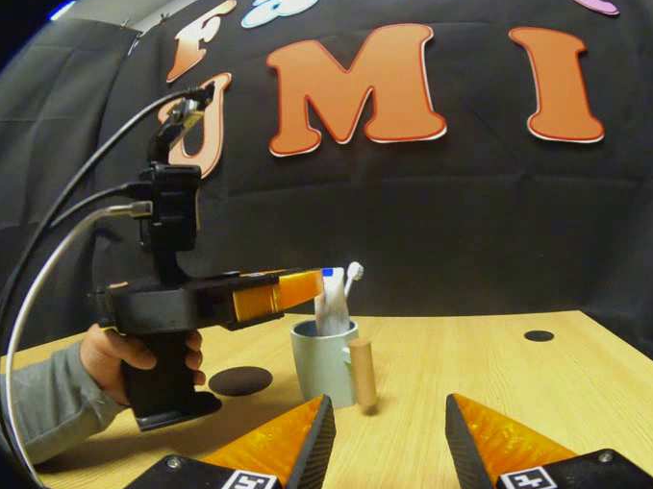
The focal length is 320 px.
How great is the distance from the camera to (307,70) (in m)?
0.572

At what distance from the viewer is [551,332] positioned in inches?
16.49

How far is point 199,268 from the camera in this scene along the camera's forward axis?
815mm

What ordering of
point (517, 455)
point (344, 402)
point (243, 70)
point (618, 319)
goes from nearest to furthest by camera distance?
1. point (517, 455)
2. point (344, 402)
3. point (618, 319)
4. point (243, 70)

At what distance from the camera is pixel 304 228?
2.210ft

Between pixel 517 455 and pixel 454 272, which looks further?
pixel 454 272

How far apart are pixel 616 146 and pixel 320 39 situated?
66.3 centimetres

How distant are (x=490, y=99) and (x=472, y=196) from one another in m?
0.220

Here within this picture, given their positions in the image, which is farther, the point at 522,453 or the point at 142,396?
the point at 142,396

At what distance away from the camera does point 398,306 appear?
25.18 inches

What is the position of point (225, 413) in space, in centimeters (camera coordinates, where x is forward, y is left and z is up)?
(30.9, 13.5, -22.6)

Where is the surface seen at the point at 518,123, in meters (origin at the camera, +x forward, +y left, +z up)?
(0.442, -0.335, 0.263)

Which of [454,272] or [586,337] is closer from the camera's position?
[586,337]

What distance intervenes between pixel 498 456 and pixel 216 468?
0.316ft

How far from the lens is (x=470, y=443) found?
84 mm

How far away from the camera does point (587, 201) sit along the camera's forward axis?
420 mm

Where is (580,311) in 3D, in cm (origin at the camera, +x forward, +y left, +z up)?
(47.4, -53.1, -15.6)

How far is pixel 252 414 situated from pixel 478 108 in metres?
0.651

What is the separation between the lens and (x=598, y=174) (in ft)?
1.296

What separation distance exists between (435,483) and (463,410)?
149 mm

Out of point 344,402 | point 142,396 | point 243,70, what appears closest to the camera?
point 142,396

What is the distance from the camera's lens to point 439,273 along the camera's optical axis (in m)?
0.584

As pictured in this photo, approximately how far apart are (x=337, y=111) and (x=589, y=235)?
0.575 metres
